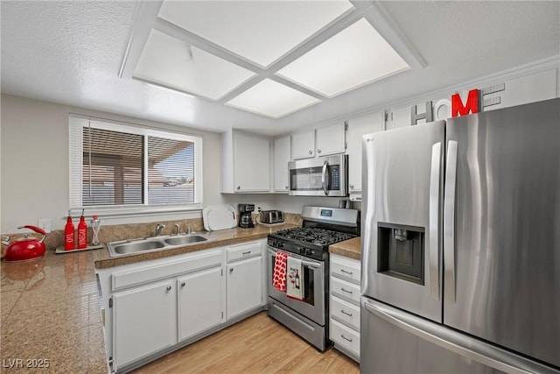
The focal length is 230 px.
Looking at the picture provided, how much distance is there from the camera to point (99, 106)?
2084 mm

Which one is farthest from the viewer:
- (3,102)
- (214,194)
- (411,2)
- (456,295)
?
(214,194)

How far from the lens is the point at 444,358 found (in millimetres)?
1188

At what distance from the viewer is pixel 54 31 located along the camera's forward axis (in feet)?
3.59

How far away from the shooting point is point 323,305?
2.05 meters

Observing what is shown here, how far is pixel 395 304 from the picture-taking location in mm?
1403

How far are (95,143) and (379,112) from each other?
2.71 meters

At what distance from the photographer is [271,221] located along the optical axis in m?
3.21

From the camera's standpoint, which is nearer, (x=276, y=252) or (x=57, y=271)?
(x=57, y=271)

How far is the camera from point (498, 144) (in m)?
1.06

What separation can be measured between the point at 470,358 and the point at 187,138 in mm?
3054

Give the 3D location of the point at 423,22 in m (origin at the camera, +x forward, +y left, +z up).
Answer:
(1.06, -0.66, 0.76)

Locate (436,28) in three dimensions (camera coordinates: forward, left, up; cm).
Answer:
(110, -74, 76)

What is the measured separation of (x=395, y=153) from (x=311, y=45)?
79 cm

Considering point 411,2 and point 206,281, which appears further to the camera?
point 206,281

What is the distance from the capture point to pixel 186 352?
2041 millimetres

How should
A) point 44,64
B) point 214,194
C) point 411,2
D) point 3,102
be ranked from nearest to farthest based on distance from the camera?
point 411,2, point 44,64, point 3,102, point 214,194

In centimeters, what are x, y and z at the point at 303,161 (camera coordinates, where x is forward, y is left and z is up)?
(274, -28, 30)

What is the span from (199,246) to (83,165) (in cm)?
133

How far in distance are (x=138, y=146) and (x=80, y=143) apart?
49cm

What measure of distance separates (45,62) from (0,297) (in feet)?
4.21

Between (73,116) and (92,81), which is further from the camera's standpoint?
(73,116)

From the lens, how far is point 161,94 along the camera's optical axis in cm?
180
